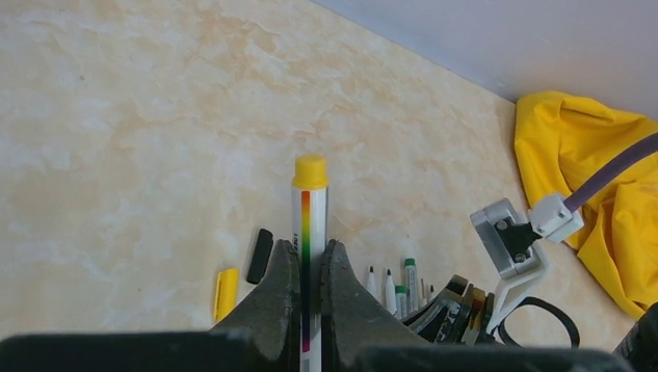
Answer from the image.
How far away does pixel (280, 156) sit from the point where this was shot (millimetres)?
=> 391 millimetres.
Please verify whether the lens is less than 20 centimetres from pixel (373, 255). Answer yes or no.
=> No.
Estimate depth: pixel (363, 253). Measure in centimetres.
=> 40.1 centimetres.
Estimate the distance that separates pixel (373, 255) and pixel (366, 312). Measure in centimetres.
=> 32.3 centimetres.
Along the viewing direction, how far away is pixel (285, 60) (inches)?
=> 17.2 inches.
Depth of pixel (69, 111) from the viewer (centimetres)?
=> 30.7 centimetres.
